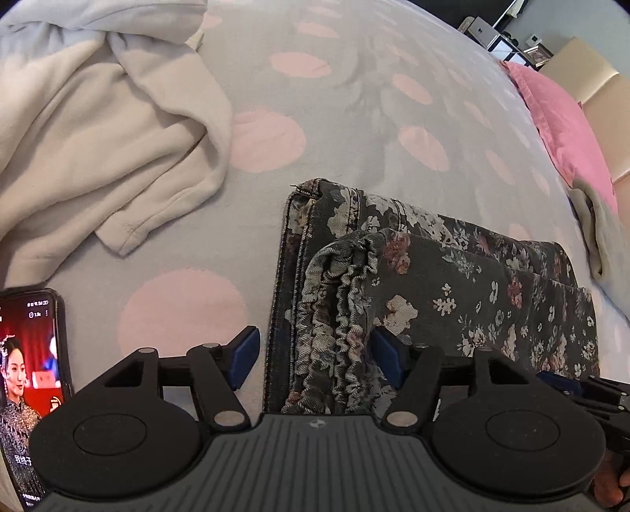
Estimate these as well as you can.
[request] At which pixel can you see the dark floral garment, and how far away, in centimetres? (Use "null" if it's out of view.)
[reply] <453, 284>, 18 centimetres
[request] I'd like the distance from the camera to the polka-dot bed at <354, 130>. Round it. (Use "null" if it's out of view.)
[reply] 26 centimetres
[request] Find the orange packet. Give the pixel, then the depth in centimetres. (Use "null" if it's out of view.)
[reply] null
